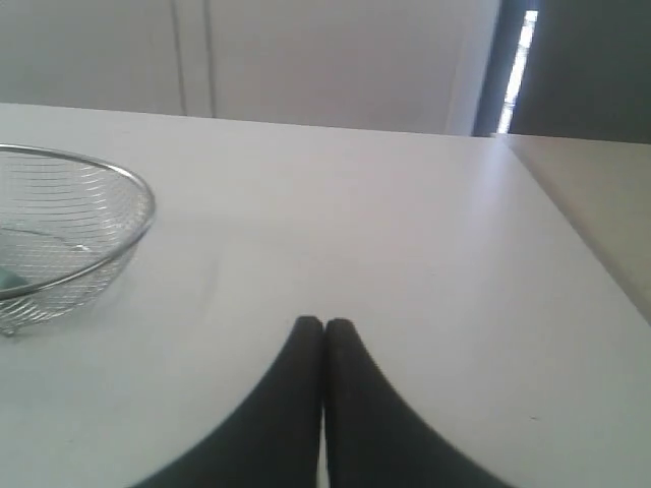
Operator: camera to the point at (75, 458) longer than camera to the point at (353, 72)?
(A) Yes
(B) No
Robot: B
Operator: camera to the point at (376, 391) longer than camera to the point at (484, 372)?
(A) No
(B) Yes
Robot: A
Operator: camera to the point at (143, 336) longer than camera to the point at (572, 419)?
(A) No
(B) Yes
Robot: B
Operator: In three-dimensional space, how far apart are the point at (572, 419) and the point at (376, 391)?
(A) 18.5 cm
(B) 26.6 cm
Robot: B
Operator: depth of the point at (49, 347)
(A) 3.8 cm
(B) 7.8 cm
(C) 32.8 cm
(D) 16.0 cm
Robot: C
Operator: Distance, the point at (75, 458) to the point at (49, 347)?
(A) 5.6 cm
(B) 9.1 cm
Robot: B
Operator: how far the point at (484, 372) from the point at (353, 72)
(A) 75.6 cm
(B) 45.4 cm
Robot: A
